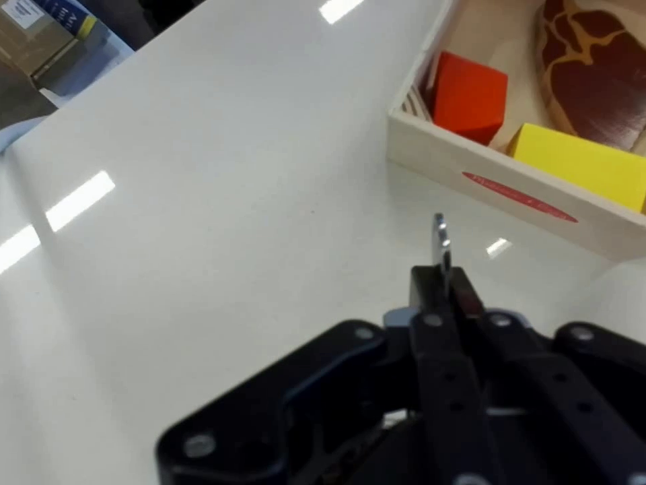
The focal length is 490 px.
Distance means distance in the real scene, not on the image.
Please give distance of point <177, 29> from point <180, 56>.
1.7 cm
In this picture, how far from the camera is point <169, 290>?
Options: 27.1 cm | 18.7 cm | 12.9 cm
27.1 cm
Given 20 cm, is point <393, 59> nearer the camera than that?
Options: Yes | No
No
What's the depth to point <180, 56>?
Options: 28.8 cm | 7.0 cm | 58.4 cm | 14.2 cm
28.8 cm
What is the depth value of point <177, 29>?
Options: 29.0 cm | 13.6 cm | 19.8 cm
29.0 cm
